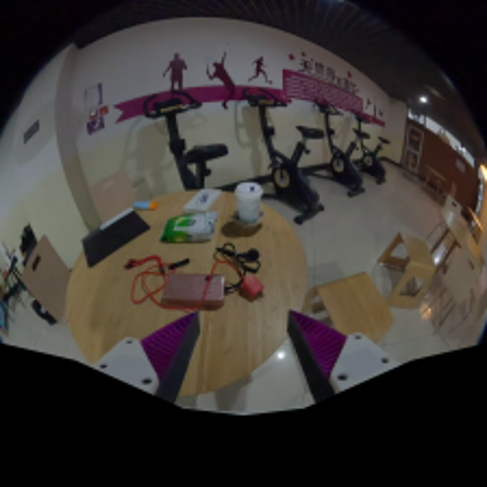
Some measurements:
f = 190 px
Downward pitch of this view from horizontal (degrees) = 42
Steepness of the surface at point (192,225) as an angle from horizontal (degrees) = 4
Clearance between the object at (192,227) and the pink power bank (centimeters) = 17.6
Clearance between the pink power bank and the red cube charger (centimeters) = 4.5
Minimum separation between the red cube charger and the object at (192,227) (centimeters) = 19.0
